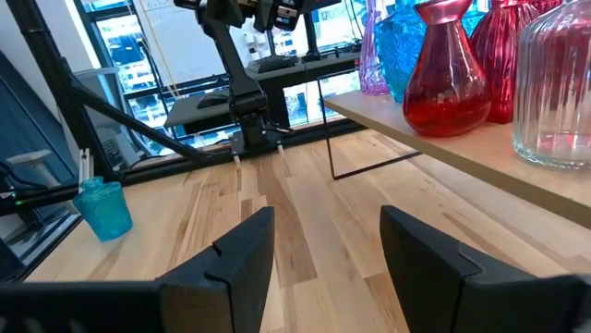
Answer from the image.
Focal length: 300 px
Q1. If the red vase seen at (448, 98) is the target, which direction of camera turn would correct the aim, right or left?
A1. right

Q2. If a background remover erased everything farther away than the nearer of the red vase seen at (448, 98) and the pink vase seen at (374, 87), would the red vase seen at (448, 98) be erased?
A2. no

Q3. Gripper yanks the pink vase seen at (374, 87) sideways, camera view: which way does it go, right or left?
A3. left

